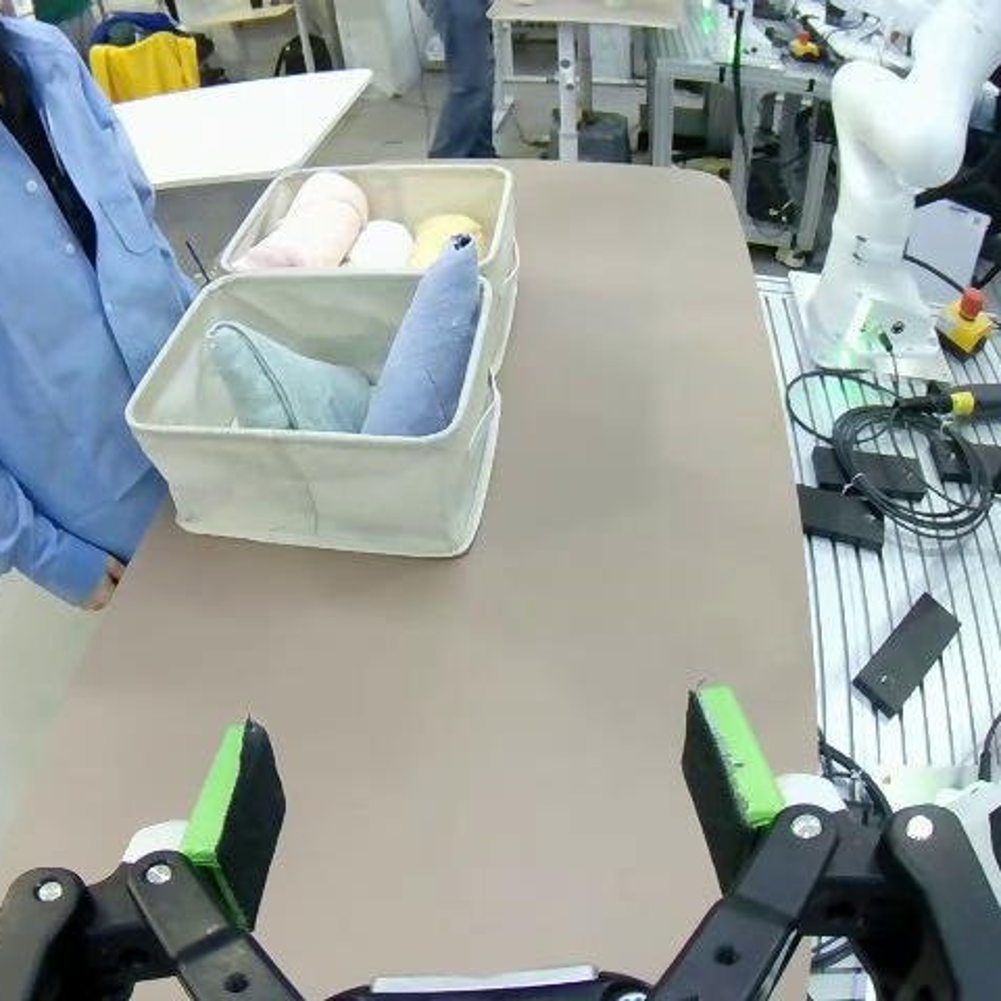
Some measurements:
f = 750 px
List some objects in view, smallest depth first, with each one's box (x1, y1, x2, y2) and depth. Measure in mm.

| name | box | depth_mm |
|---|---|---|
| white fabric storage bin | [127, 271, 500, 557] | 580 |
| light teal folded towel | [206, 321, 371, 434] | 690 |
| pink rolled towel | [231, 171, 369, 271] | 786 |
| white rolled towel | [344, 219, 415, 269] | 820 |
| white fabric storage bin | [219, 163, 519, 371] | 838 |
| yellow rolled towel | [411, 215, 488, 269] | 850 |
| white table | [115, 69, 371, 190] | 1379 |

